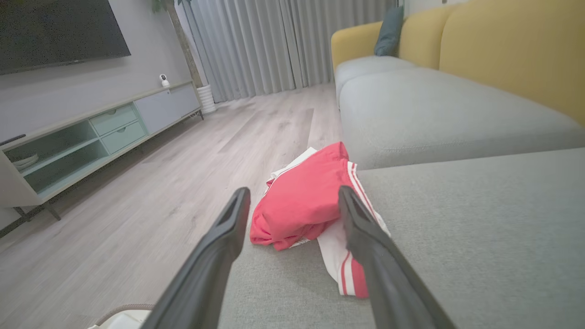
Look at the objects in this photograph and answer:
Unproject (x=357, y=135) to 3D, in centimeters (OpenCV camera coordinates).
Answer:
(22.1, -13.3, 76.5)

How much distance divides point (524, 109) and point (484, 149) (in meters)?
0.219

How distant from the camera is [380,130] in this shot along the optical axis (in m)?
0.669

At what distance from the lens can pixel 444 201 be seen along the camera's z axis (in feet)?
1.058

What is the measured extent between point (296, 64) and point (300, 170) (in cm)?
357.1

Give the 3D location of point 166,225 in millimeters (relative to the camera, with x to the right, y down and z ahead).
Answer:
(-610, 251, 1071)

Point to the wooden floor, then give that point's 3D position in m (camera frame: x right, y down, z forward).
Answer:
(159, 183), at (-0.898, 0.059, 1.498)

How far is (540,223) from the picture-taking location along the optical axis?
25.2 centimetres

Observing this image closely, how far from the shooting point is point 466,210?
297mm

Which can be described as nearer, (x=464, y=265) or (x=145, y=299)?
(x=464, y=265)

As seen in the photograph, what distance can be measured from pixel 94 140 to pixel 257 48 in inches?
105.59

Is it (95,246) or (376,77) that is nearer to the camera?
(95,246)

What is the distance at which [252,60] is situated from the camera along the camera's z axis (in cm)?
354.2

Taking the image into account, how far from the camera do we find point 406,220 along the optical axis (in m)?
0.307

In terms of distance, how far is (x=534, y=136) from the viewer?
514mm

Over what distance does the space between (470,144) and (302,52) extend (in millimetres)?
3383

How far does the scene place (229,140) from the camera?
6.519 feet

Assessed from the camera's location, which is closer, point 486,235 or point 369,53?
point 486,235

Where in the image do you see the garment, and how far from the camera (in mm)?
(304,201), 257 mm
